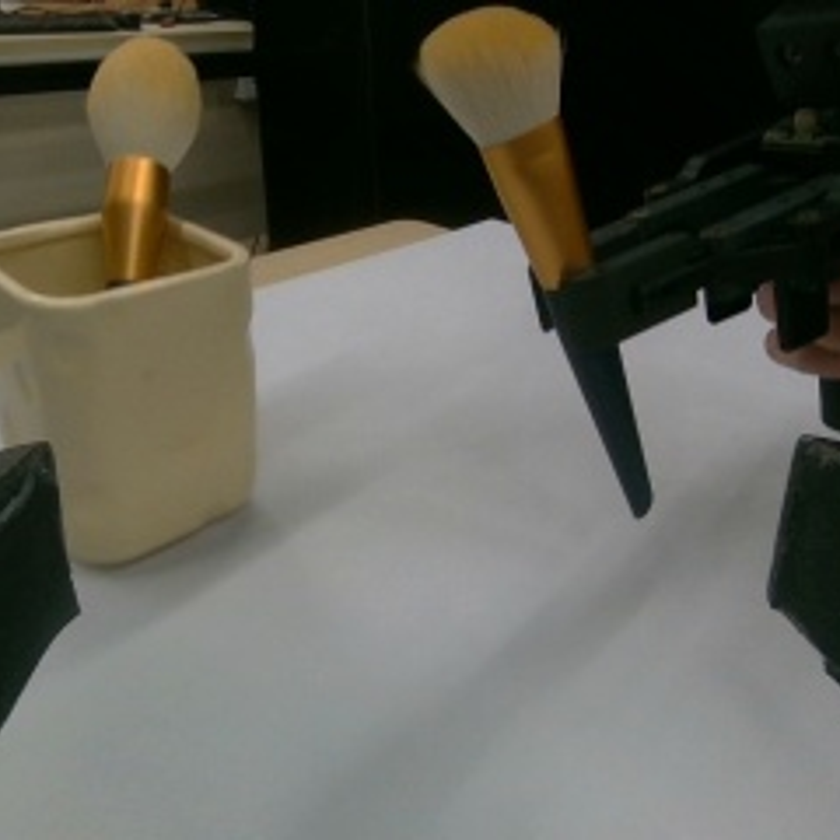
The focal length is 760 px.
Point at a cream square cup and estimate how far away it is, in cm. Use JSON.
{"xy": [117, 365], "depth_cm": 23.8}
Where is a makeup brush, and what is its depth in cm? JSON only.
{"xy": [145, 103], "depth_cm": 27.2}
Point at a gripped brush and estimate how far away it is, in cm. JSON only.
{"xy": [488, 64], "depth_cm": 18.6}
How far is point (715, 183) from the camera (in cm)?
25.0
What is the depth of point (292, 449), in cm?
35.9
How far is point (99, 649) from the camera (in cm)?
25.1
